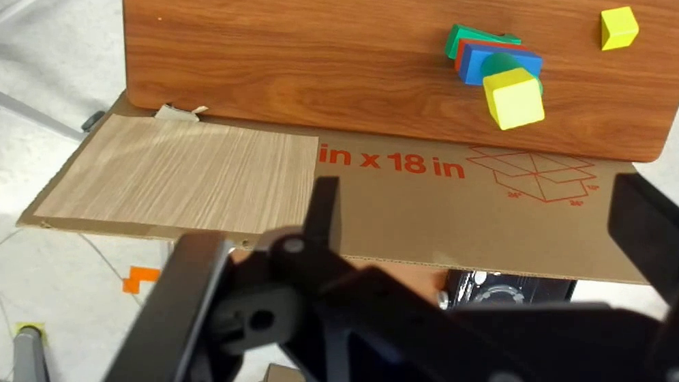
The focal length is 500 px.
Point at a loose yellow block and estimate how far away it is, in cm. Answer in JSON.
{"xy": [618, 30], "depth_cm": 50.1}
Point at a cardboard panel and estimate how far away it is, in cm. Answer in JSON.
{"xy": [449, 225], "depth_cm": 48.0}
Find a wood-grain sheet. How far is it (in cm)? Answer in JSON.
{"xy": [210, 174], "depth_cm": 48.1}
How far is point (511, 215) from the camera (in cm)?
50.4
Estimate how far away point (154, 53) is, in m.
0.508
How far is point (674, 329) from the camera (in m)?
0.082
